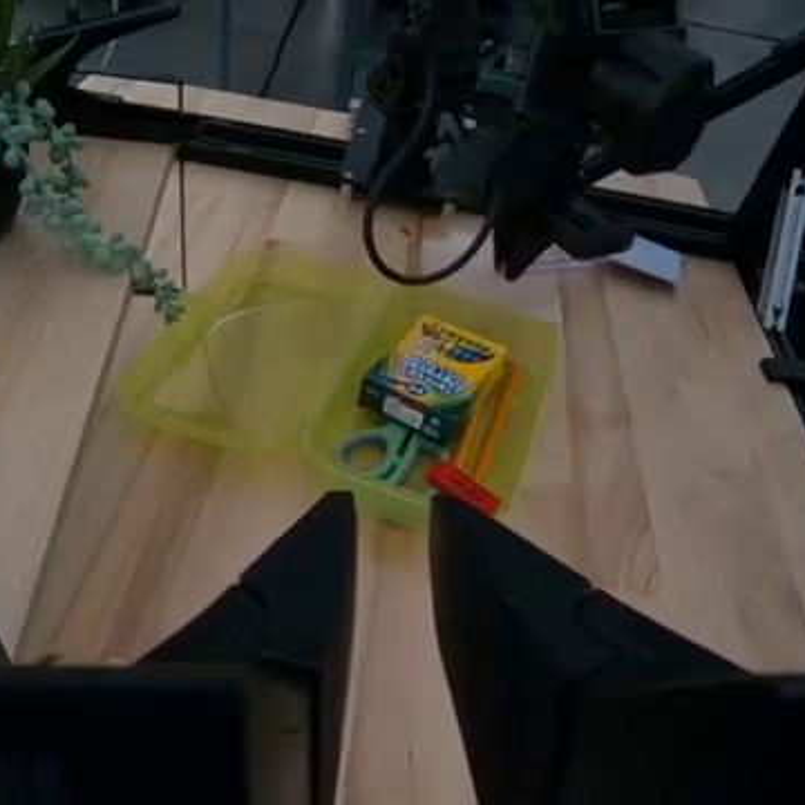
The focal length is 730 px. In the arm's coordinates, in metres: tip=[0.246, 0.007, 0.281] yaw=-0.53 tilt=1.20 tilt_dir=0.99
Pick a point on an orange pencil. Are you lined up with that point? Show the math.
Orange pencil: pixel (495, 425)
Where the gripper would land if lowered vertically: below the picture
Gap right in the picture ≈ 0.138 m
Gap up in the picture ≈ 0.322 m
Picture right, in the arm's axes = (cos(yaw), sin(yaw)) = (cos(-0.53), sin(-0.53)) = (0.863, -0.506)
Picture up, in the arm's axes = (-sin(yaw), cos(yaw)) = (0.506, 0.863)
Move = gap right × picture right + gap up × picture up = 0.138 × (0.863, -0.506) + 0.322 × (0.506, 0.863) = (0.282, 0.208) m
New position = tip + move = (0.246, 0.007) + (0.282, 0.208) = (0.528, 0.215) m
Length of the move = √(0.282² + 0.208²) = 0.350 m
Lined up (within 0.02 m)? 0.350 ≥ 0.02, so no
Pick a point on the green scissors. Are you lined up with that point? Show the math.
Green scissors: pixel (394, 455)
Where the gripper would land if lowered vertically: below the picture
Gap right in the picture ≈ 0.061 m
Gap up in the picture ≈ 0.284 m
Picture right, in the arm's axes = (cos(yaw), sin(yaw)) = (cos(-0.53), sin(-0.53)) = (0.863, -0.506)
Picture up, in the arm's axes = (-sin(yaw), cos(yaw)) = (0.506, 0.863)
Move = gap right × picture right + gap up × picture up = 0.061 × (0.863, -0.506) + 0.284 × (0.506, 0.863) = (0.196, 0.214) m
New position = tip + move = (0.246, 0.007) + (0.196, 0.214) = (0.442, 0.221) m
Length of the move = √(0.196² + 0.214²) = 0.290 m
Lined up (within 0.02 m)? 0.290 ≥ 0.02, so no
